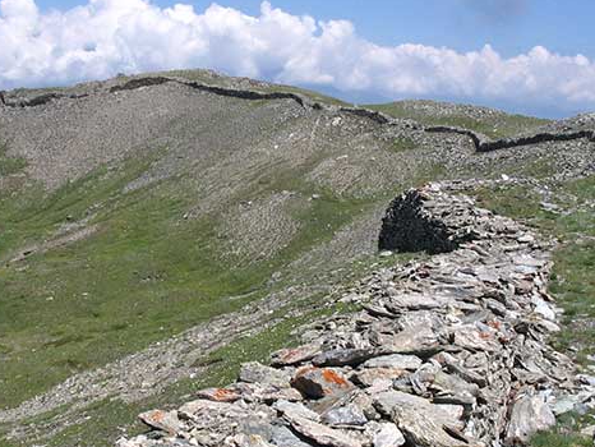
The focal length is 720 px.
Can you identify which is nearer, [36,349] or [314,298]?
[314,298]

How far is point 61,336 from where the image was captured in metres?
65.4

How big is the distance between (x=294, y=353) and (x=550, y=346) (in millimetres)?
10559

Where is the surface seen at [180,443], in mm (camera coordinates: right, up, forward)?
(-2307, -4352, 13924)

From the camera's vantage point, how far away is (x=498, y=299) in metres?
26.1

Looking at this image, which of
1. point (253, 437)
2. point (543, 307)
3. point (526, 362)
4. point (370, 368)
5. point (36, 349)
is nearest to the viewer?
point (253, 437)

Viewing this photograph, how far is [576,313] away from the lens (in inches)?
1120

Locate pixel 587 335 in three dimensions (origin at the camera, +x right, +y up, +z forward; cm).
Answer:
(1053, -408, 2639)

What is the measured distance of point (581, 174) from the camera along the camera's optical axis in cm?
5963

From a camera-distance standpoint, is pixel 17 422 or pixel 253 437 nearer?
pixel 253 437

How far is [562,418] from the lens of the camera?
20.1 metres

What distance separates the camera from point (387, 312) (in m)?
22.9

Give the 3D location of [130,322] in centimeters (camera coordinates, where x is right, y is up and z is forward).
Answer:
(-1571, -935, 6676)

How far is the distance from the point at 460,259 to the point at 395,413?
64.0 feet

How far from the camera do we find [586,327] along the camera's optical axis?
27.1 meters

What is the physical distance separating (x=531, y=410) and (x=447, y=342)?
3301 mm

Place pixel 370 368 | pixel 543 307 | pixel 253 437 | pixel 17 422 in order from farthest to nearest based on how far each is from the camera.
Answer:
1. pixel 17 422
2. pixel 543 307
3. pixel 370 368
4. pixel 253 437

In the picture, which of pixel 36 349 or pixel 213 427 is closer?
pixel 213 427

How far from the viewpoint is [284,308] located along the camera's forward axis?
144ft

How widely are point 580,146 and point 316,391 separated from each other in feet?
213

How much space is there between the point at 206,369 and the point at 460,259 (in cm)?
1288

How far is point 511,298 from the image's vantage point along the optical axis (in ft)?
88.4

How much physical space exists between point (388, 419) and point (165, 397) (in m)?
18.5
